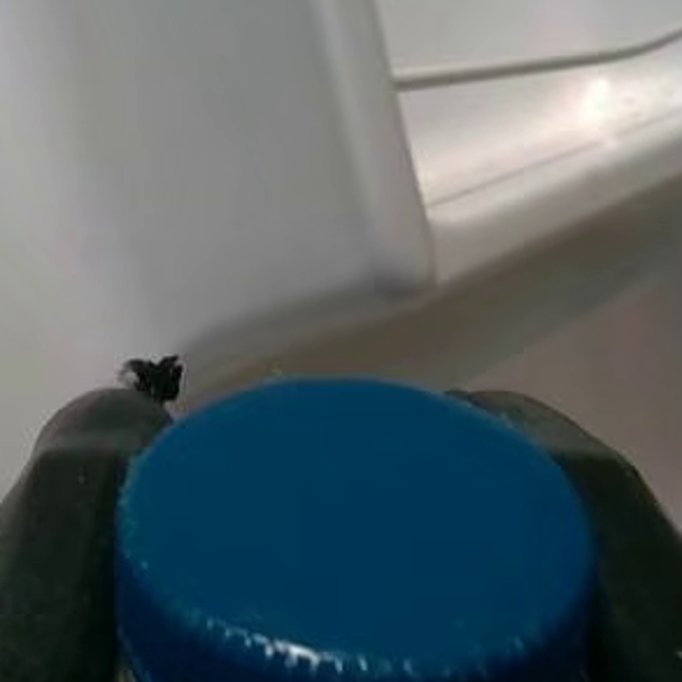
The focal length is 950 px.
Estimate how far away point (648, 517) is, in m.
0.070
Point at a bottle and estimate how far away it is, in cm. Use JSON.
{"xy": [357, 562], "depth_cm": 5.8}
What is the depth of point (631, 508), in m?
0.069
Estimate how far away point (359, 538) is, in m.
0.059
